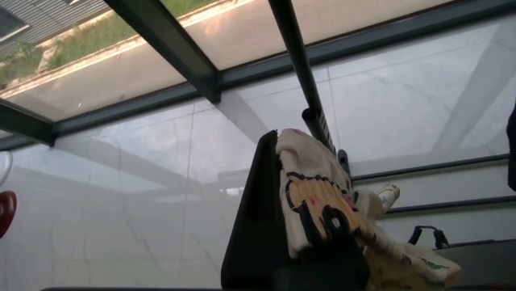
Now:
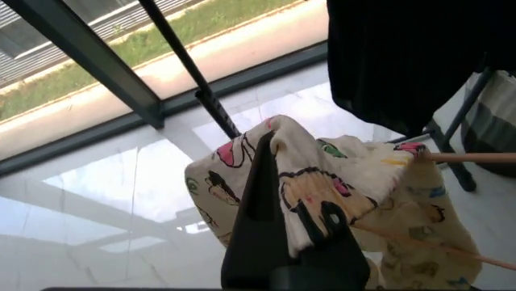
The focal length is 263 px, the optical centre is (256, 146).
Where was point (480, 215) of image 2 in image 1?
out of view
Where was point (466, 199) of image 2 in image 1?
out of view
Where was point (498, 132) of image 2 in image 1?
out of view
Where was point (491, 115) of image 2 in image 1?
out of view
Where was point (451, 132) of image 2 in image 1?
out of view
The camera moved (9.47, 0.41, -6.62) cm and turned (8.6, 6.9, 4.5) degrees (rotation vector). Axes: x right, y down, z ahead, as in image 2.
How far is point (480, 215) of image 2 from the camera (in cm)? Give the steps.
Same point in image 1: out of view, so can't triangulate
Depth by eye ≈ 75.9 cm
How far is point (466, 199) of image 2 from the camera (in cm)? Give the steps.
Same point in image 1: out of view, so can't triangulate
Depth by eye ≈ 77.0 cm
